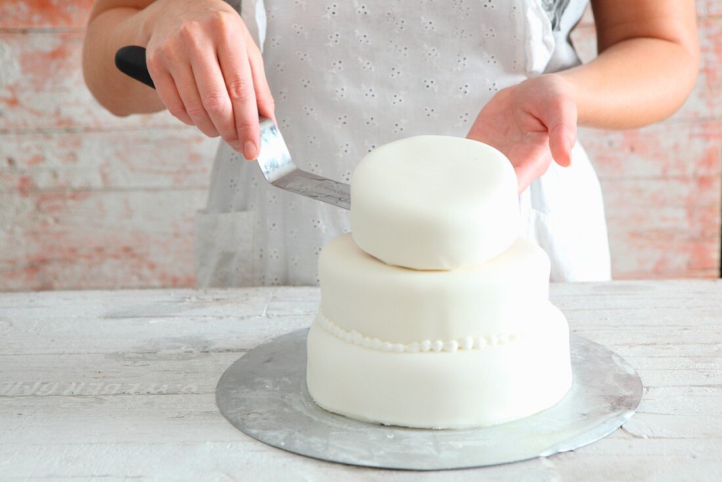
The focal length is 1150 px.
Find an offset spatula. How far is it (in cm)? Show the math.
Location: (267, 152)
Edges: (117, 52), (349, 208)
Span in pixels = √((349 - 117)² + (208 - 52)²) = 280 px
Actual span ≈ 28.8 cm
Distance from the camera = focal length · actual span / span in pixels = 1150 · 28.8 / 280 = 118.3 cm
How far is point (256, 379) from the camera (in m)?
1.109
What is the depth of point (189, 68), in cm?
111.9
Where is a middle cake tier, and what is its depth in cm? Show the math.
Location: (431, 295)
Edges: (323, 295), (548, 295)
Span in pixels = 548 - 323 = 225 px
Actual span ≈ 19.7 cm
Distance from the camera = focal length · actual span / span in pixels = 1150 · 19.7 / 225 = 100.7 cm
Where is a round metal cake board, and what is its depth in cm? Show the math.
Location: (354, 441)
Edges: (218, 407), (629, 416)
Span in pixels = √((629 - 218)² + (416 - 407)²) = 411 px
Actual span ≈ 36.0 cm
Distance from the camera = focal length · actual span / span in pixels = 1150 · 36.0 / 411 = 100.7 cm
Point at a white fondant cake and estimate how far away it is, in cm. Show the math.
Location: (440, 303)
Edges: (423, 136), (447, 426)
Span in pixels = √((447 - 423)² + (426 - 136)²) = 291 px
Actual span ≈ 25.5 cm
Distance from the camera = focal length · actual span / span in pixels = 1150 · 25.5 / 291 = 100.8 cm
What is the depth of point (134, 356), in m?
1.181
